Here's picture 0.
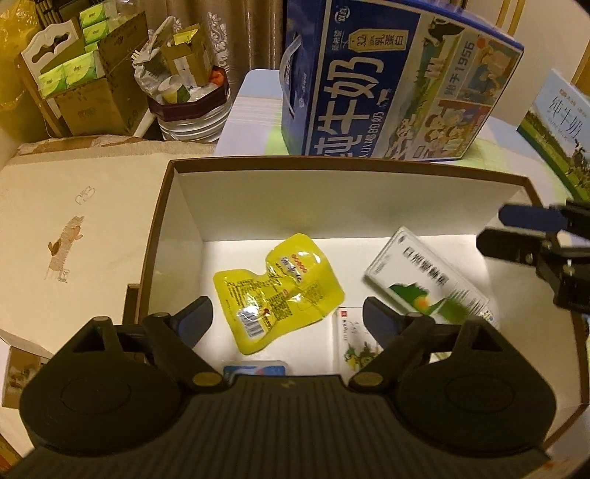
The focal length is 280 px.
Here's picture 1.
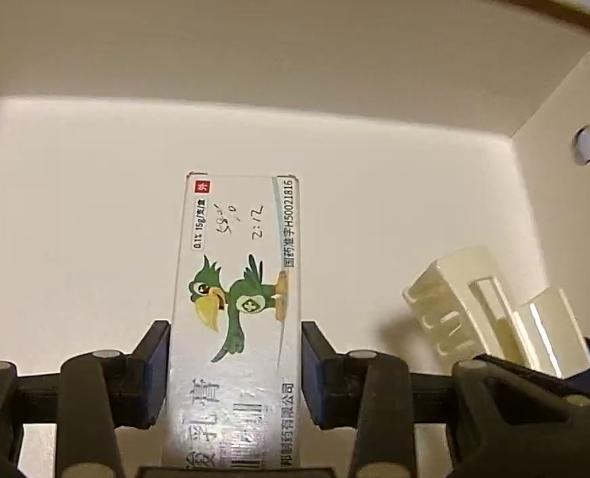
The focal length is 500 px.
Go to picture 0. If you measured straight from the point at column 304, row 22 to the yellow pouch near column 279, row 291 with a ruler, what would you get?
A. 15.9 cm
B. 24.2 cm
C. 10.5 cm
B.
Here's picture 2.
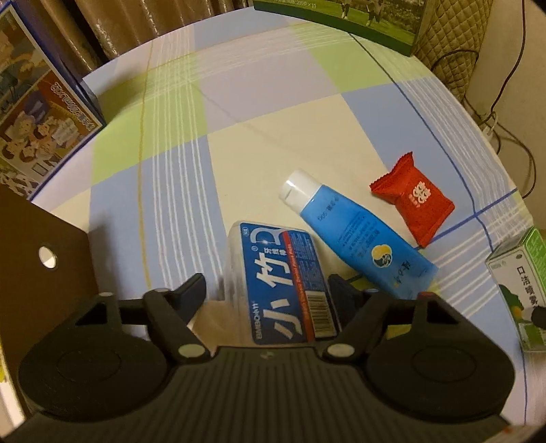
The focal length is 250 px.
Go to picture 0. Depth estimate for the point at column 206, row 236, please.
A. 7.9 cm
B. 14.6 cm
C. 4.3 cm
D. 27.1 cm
D.
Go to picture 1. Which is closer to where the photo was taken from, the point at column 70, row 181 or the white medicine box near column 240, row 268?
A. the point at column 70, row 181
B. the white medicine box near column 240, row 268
B.
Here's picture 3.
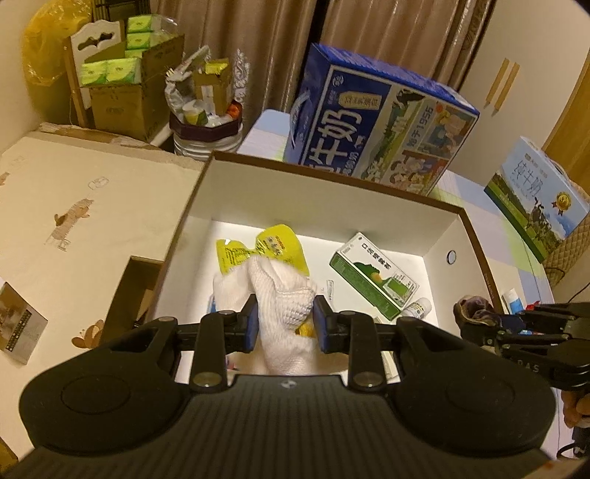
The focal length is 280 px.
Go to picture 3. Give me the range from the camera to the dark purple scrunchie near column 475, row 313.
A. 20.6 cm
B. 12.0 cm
A.
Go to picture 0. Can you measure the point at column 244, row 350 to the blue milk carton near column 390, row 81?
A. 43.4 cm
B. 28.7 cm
B.
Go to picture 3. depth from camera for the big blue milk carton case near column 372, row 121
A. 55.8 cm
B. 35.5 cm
B.
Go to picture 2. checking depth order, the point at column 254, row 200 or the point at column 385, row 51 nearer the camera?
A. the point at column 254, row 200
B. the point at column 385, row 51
A.
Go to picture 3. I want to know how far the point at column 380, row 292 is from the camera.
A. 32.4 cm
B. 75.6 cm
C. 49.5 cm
A.
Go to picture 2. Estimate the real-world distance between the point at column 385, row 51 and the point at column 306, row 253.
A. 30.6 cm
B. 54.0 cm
A.
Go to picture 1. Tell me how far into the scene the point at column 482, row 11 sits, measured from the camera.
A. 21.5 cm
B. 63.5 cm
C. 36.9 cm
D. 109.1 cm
A.
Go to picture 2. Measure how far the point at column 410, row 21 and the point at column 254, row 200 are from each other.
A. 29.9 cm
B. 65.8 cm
A.
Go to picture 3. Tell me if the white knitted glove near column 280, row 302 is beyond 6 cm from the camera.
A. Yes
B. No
A.
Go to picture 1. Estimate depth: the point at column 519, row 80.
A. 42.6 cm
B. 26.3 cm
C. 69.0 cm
B.
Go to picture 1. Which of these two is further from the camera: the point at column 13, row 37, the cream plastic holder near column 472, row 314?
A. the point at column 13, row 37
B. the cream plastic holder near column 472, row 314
A.
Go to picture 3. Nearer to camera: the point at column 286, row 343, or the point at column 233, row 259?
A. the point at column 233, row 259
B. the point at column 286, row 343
B.
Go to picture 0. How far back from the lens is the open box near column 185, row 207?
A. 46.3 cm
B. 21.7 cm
B.
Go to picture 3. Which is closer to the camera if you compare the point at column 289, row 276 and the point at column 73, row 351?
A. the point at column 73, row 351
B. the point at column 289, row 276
B.
